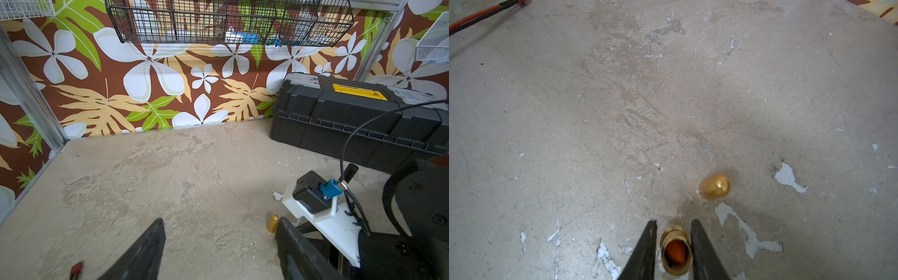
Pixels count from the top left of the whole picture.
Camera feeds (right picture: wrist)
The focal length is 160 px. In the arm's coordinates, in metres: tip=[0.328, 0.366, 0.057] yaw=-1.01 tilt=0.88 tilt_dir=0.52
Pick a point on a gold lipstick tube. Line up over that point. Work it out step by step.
Gold lipstick tube: pixel (676, 251)
Going straight down, the gripper lands at: (673, 229)
Gap right in the image ≈ 0.001 m
Gap up in the image ≈ -0.009 m
Image right, in the arm's axes = (cos(yaw), sin(yaw)) = (cos(-1.01), sin(-1.01)) = (0.532, -0.847)
Image up, in the arm's axes = (-sin(yaw), cos(yaw)) = (0.847, 0.532)
Move = gap right × image right + gap up × image up = 0.001 × (0.532, -0.847) + (-0.009) × (0.847, 0.532) = (-0.007, -0.006) m
Goal = tip + move = (0.328, 0.366) + (-0.007, -0.006) = (0.321, 0.360) m
Length of the move = √((-0.007)² + (-0.006)²) = 0.009 m
Lined up already (within 0.02 m)? 0.009 < 0.02, so yes
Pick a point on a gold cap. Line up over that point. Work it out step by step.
Gold cap: pixel (714, 186)
Going straight down, the gripper lands at: (673, 229)
Gap right in the image ≈ 0.030 m
Gap up in the image ≈ 0.026 m
Image right, in the arm's axes = (cos(yaw), sin(yaw)) = (cos(-1.01), sin(-1.01)) = (0.532, -0.847)
Image up, in the arm's axes = (-sin(yaw), cos(yaw)) = (0.847, 0.532)
Move = gap right × image right + gap up × image up = 0.030 × (0.532, -0.847) + 0.026 × (0.847, 0.532) = (0.038, -0.012) m
Goal = tip + move = (0.328, 0.366) + (0.038, -0.012) = (0.366, 0.354) m
Length of the move = √(0.038² + (-0.012)²) = 0.040 m
Lined up already (within 0.02 m)? 0.040 ≥ 0.02, so no
